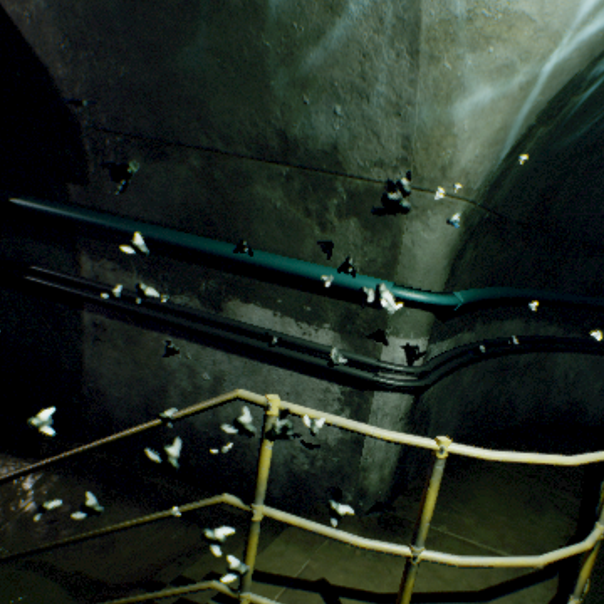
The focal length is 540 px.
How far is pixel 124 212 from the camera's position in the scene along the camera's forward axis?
4309 mm

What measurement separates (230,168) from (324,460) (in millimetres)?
2074

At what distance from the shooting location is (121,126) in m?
4.13

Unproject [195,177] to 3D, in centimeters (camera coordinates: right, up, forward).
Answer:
(-68, 81, 395)

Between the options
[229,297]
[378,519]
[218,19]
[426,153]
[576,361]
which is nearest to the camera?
[426,153]

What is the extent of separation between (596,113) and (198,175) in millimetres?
2896

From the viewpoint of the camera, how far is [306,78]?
3.28m

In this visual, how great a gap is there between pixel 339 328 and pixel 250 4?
1.86 metres

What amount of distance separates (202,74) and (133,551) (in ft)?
10.9

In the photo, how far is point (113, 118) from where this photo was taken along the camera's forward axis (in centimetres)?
414

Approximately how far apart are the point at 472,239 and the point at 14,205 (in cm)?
349

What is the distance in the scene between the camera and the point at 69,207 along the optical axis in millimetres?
4403

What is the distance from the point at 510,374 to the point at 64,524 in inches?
177

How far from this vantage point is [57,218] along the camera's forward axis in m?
4.47

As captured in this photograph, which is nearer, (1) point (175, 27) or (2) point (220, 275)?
(1) point (175, 27)

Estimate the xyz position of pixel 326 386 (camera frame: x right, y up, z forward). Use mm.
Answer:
(183, -603, 3685)

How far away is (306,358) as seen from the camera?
11.9 ft

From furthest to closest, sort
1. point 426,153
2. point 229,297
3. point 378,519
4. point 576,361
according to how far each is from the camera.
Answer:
point 576,361
point 229,297
point 378,519
point 426,153

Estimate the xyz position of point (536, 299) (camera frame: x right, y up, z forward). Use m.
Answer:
(2.41, 0.02, 5.27)

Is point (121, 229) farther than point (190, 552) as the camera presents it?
Yes

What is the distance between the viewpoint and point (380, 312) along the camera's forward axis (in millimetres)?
3445

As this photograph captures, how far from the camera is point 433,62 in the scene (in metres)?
2.86

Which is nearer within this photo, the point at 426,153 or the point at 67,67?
the point at 426,153
